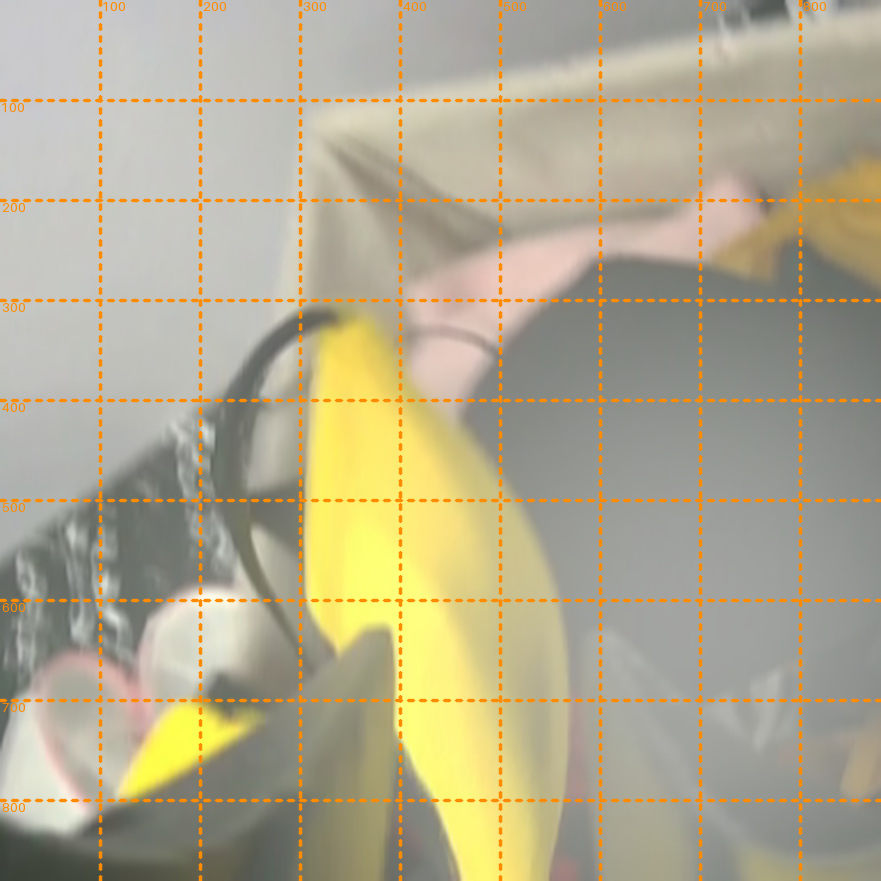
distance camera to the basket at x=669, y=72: 254 millimetres
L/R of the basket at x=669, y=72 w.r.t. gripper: right
